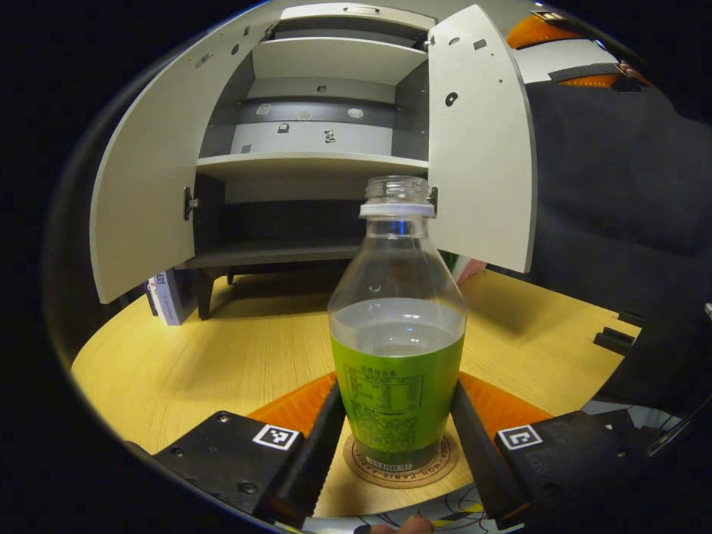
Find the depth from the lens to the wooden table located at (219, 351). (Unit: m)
0.296 m.
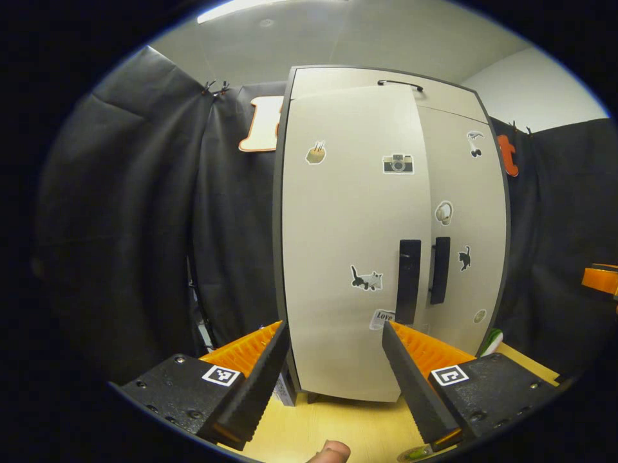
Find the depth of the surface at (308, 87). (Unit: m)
0.358 m.
